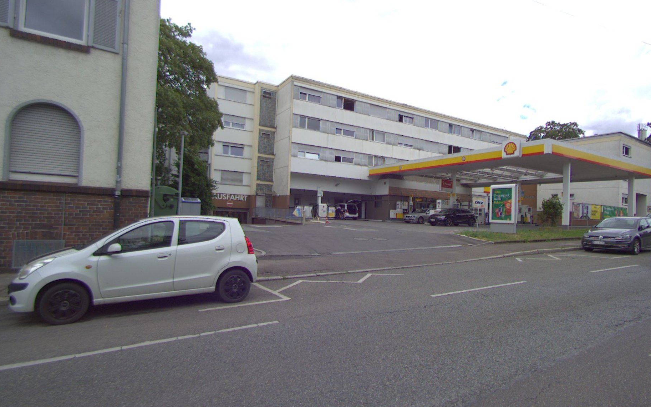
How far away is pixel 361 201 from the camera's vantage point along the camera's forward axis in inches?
1628

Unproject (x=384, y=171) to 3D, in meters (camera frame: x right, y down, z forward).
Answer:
(6.35, -3.28, 38.05)

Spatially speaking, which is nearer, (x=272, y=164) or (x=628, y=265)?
(x=628, y=265)

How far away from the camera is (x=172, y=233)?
562cm

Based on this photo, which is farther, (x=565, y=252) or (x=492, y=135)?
(x=492, y=135)

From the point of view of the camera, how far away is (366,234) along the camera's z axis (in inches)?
626

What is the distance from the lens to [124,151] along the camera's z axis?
8.68 metres

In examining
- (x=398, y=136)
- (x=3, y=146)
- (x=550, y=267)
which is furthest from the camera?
(x=398, y=136)

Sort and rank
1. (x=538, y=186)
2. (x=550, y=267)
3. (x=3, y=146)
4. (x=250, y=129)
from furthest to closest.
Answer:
(x=538, y=186), (x=250, y=129), (x=550, y=267), (x=3, y=146)

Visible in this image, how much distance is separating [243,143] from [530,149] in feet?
83.5

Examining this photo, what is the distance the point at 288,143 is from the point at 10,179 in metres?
26.3

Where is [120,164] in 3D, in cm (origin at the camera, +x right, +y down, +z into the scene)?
(-499, -91, 861)

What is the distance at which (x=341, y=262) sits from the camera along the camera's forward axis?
988 cm

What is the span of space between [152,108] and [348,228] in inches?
412

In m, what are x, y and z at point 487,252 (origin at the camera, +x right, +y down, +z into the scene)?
(5.81, 1.70, 12.55)

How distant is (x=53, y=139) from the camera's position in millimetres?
8089

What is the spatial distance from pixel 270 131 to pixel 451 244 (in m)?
26.0

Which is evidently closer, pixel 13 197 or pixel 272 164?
pixel 13 197

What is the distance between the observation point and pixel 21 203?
25.1ft

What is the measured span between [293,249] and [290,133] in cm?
2341

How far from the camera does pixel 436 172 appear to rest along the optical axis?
37717 millimetres

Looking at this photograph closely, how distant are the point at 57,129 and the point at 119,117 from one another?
1296mm

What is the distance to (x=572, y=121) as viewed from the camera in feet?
187
